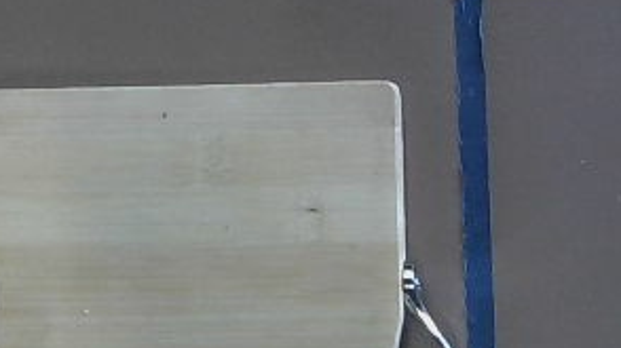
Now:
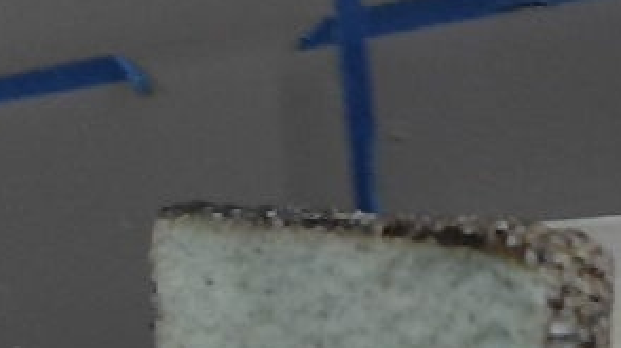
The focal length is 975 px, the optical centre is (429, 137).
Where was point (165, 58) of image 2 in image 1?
out of view
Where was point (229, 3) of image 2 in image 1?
out of view
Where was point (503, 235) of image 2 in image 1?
moved
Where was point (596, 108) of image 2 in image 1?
out of view
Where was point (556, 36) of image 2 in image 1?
out of view
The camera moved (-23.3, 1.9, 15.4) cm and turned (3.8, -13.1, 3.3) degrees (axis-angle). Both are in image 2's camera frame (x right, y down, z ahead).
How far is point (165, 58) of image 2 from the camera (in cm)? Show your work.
Same point in image 1: out of view, so can't triangulate
Depth ≈ 31.8 cm
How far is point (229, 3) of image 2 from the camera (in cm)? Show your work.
Same point in image 1: out of view, so can't triangulate
Depth ≈ 31.1 cm
